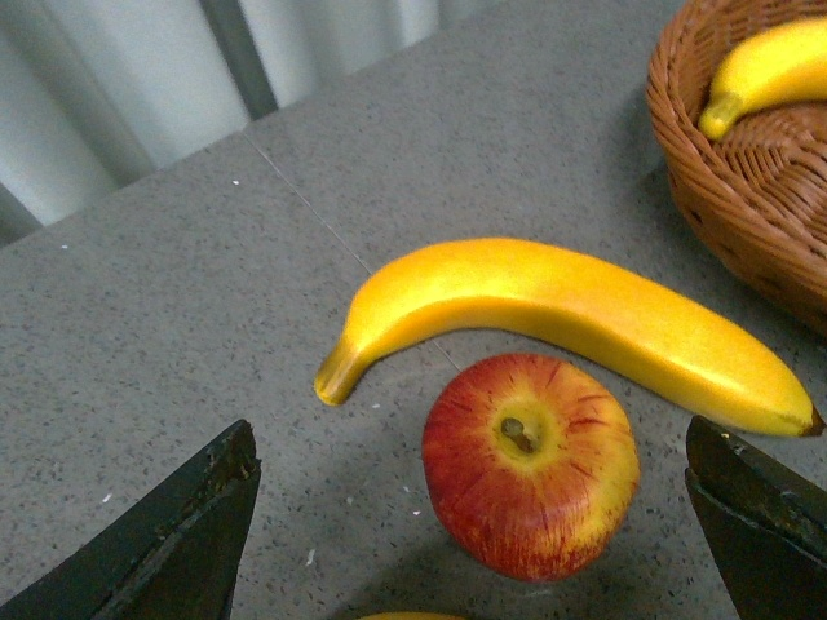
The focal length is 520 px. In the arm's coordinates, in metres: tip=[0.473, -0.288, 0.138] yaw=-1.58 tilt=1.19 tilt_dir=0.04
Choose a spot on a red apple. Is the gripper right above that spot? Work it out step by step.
Red apple: pixel (530, 463)
Where the gripper would land: (465, 513)
Error right in the image ~ 0.020 m
Error up in the image ~ 0.013 m
Image right, in the arm's axes = (cos(yaw), sin(yaw)) = (cos(-1.58), sin(-1.58)) = (-0.009, -1.000)
Image up, in the arm's axes = (-sin(yaw), cos(yaw)) = (1.000, -0.009)
Move = error right * image right + error up * image up = 0.020 * (-0.009, -1.000) + 0.013 * (1.000, -0.009) = (0.013, -0.020) m
Goal = tip + move = (0.473, -0.288) + (0.013, -0.020) = (0.486, -0.308) m
Distance to move = sqrt(0.013**2 + (-0.020)**2) = 0.024 m
Lined up (within 0.02 m)? 0.024 >= 0.02, so no
